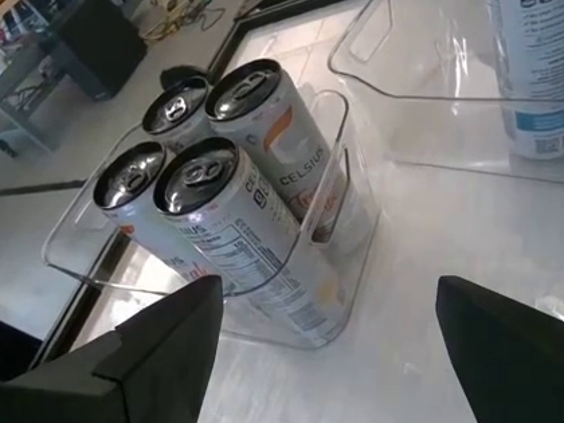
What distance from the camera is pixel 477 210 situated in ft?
1.058

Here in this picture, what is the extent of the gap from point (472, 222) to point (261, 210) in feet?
0.572

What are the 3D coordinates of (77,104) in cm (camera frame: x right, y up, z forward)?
(-180.5, 94.6, 390.0)

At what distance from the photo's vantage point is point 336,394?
11.33 inches

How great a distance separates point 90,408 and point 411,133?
1.294 feet

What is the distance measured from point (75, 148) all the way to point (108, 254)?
3.165m

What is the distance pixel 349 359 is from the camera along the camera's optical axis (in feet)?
0.981

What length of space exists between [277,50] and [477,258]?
45.3 centimetres

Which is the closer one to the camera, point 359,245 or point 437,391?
point 437,391

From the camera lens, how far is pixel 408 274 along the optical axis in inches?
12.47

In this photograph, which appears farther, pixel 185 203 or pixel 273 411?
pixel 273 411

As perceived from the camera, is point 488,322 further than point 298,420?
No

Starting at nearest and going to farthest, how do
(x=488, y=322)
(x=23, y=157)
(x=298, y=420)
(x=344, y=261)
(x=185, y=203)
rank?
1. (x=488, y=322)
2. (x=185, y=203)
3. (x=298, y=420)
4. (x=344, y=261)
5. (x=23, y=157)

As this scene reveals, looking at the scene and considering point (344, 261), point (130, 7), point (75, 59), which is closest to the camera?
point (344, 261)

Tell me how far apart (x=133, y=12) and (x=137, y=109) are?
1648mm

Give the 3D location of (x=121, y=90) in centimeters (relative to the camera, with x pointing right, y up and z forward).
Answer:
(-131.0, 98.6, 361.1)

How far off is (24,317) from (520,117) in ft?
8.353

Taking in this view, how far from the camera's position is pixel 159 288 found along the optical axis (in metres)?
0.443

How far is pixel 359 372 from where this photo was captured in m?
0.290

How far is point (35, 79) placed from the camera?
12.078 ft

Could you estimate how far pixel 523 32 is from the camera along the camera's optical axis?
0.790 ft

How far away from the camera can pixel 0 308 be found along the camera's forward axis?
243.2 cm

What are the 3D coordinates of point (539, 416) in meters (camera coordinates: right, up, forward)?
(0.042, -0.033, 0.068)
